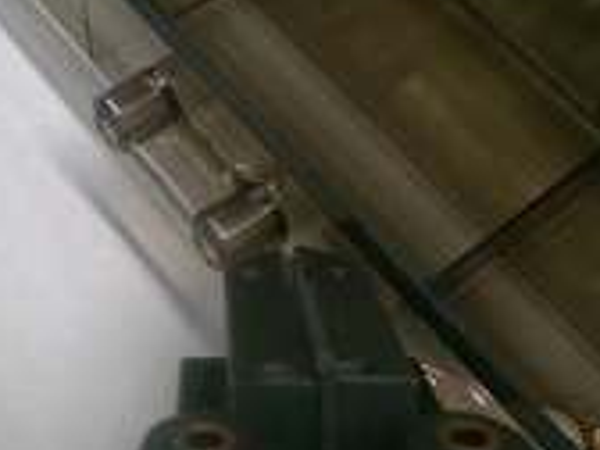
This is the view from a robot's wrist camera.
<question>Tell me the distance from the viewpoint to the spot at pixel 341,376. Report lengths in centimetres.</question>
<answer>Looks like 7.4 cm.</answer>
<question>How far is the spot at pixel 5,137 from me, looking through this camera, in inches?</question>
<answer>About 5.2 in from the camera.</answer>
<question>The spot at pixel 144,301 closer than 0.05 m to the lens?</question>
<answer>nope</answer>
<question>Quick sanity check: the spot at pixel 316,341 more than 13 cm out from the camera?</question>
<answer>nope</answer>
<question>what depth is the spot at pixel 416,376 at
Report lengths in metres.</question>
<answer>The spot at pixel 416,376 sits about 0.076 m away.</answer>
